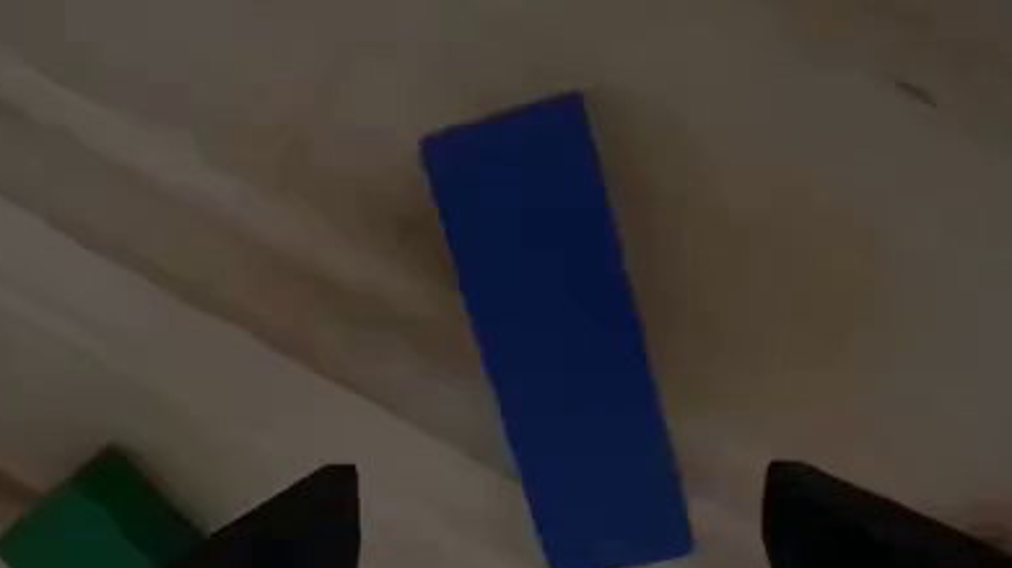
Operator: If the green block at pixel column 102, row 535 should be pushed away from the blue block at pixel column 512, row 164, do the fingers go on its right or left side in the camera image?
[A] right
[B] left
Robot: [A] right
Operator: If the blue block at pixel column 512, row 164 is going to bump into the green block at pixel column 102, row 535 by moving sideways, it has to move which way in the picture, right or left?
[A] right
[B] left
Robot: [B] left
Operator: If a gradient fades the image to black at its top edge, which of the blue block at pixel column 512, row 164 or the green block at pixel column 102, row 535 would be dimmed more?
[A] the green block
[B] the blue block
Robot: [B] the blue block
